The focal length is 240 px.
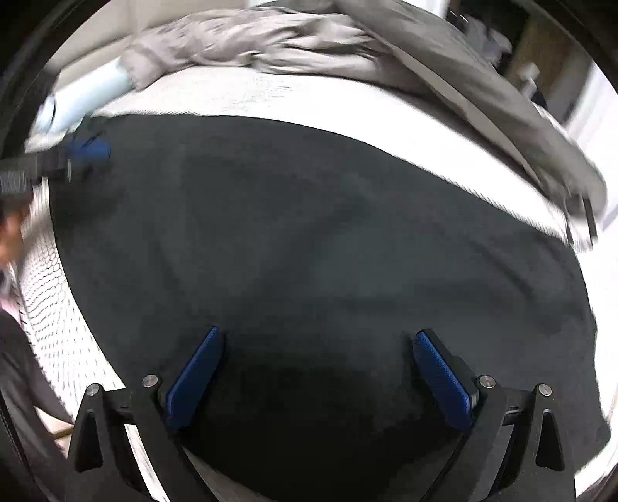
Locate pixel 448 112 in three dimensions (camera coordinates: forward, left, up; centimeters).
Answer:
(37.2, -28.4, 32.0)

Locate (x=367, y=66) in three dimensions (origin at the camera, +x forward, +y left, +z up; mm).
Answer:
(417, -127, 474)

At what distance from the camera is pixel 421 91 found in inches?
15.97

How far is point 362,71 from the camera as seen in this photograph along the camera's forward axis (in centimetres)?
43.1

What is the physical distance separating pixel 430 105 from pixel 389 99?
0.384 feet

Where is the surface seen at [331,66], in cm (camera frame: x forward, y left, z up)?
(43.7, -4.3, 48.6)

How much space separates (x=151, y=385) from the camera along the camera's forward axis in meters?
0.062

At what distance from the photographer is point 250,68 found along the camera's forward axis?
0.428 metres

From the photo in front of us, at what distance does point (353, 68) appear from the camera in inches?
16.98

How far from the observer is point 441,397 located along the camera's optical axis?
0.074 metres

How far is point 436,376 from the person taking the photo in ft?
0.270

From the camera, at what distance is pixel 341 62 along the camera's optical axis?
0.425m

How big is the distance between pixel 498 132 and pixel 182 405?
519mm

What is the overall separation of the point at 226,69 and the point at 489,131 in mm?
608

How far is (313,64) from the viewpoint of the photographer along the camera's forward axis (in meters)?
0.435
